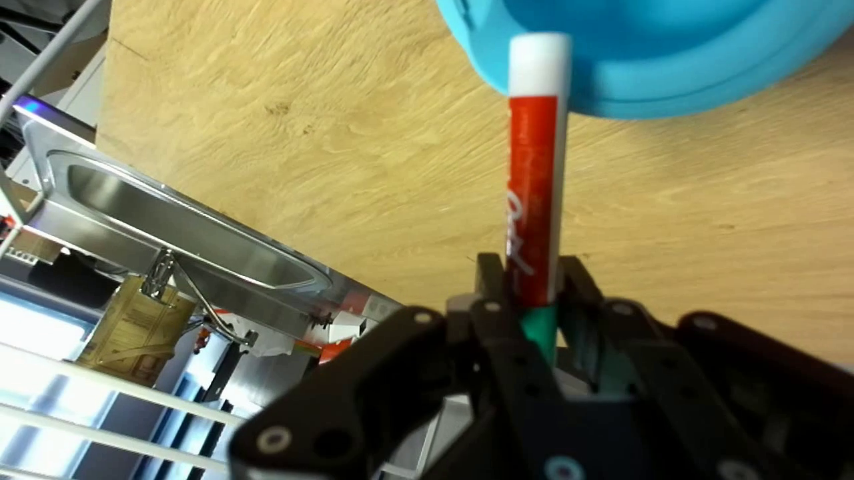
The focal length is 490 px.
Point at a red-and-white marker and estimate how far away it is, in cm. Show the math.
Position in the image: (538, 85)
Edge pixels: (531, 306), (540, 33)
Apparent span = sqrt((540 - 531)^2 + (306 - 33)^2) = 273 px
Physical span ≈ 7.8 cm
Distance = focal length * physical span / apparent span = 490 * 7.8 / 273 = 14.0 cm
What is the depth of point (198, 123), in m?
0.414
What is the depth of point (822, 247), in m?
0.312
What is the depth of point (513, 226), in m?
0.147
